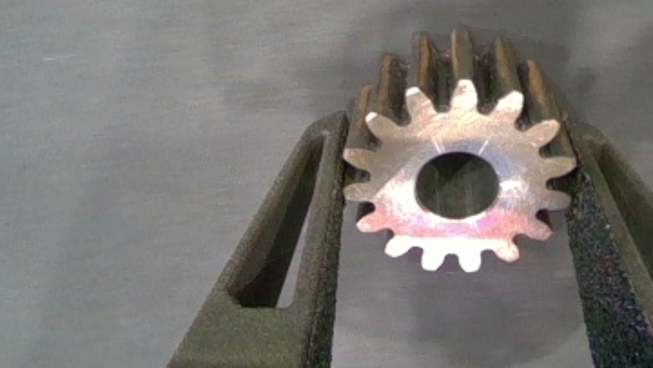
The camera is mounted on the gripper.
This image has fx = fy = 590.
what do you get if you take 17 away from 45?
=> 45 minus 17 is 28.
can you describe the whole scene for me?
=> a shiny metal gear with a round hole through its middle sits between two dark, rough-textured gripper fingers. the surface behind it is plain grey, with a soft shadow around the gear.
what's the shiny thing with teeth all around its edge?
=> a metal gear
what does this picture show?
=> it shows a toothed metal gear between the two dark fingers of a gripper over a grey surface.
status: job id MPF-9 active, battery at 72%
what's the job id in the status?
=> MPF-9
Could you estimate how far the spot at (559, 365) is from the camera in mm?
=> 161 mm.
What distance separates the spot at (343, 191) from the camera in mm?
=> 110 mm.
